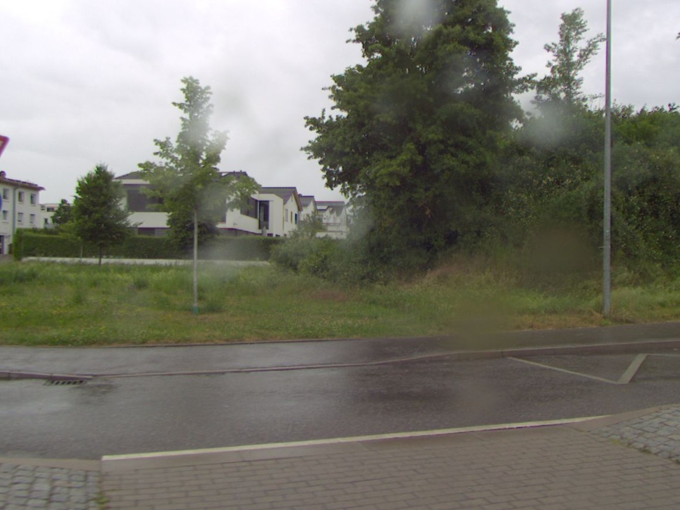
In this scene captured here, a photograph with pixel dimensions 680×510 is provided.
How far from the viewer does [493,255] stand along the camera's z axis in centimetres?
1853

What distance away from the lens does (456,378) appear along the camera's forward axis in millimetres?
7976

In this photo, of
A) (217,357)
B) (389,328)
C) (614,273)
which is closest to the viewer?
(217,357)

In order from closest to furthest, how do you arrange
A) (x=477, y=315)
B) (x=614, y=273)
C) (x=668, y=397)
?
(x=668, y=397) < (x=477, y=315) < (x=614, y=273)

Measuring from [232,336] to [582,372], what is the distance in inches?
229

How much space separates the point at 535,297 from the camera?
1456 centimetres

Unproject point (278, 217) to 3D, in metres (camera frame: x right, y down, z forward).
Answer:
(-6.44, -3.72, 64.44)

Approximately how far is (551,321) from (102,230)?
90.1 feet

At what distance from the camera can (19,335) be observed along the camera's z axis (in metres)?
10.0

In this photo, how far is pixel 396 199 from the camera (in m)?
19.1

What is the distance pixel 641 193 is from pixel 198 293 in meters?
13.5

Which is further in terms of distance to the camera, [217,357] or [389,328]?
[389,328]

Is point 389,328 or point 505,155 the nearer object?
point 389,328

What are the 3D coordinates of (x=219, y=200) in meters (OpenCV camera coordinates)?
(-2.70, -1.18, 13.89)

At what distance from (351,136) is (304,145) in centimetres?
180

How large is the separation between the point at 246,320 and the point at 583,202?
38.3 feet

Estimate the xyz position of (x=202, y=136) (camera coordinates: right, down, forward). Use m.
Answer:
(-3.18, -2.63, 14.27)

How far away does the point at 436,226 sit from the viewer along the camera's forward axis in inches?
810

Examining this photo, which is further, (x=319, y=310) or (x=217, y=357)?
(x=319, y=310)

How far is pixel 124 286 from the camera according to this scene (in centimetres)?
1917

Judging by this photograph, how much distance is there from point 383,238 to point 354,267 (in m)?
1.83

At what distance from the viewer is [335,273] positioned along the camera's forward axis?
2275cm

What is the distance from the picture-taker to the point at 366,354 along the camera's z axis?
9898mm
